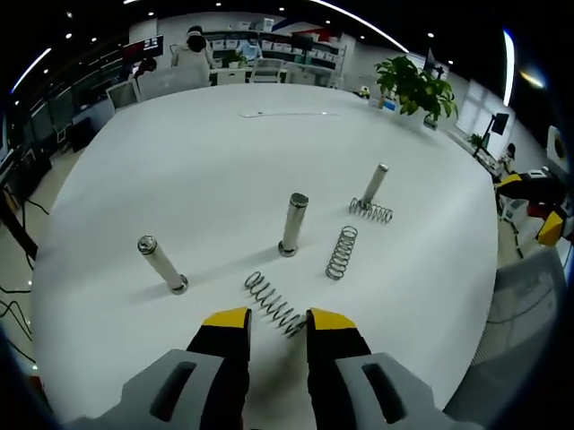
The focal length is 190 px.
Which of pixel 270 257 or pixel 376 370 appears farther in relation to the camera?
pixel 270 257

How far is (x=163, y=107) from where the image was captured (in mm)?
453

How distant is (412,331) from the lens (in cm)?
11.7

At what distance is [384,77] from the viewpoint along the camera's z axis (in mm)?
545

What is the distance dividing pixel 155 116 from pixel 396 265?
2.085 feet

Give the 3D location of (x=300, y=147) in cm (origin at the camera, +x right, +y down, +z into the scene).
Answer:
(3.0, -12.6, 29.3)

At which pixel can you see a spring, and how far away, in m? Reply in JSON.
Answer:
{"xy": [267, 302], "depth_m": 0.130}

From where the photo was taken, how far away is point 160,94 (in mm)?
681

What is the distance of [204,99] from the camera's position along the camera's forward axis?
1.633 ft

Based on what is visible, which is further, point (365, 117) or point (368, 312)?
point (365, 117)

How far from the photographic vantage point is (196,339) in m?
0.07

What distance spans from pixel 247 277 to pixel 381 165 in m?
0.17

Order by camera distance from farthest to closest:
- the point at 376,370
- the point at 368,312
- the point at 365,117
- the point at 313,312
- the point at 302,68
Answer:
the point at 302,68 > the point at 365,117 > the point at 368,312 > the point at 313,312 > the point at 376,370

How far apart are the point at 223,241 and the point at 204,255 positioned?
21 mm

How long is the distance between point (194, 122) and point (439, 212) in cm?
51.1

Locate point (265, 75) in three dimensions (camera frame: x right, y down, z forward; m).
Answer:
(-0.270, -2.236, 2.217)

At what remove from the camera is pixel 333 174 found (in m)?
0.25

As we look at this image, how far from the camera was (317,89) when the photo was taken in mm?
864
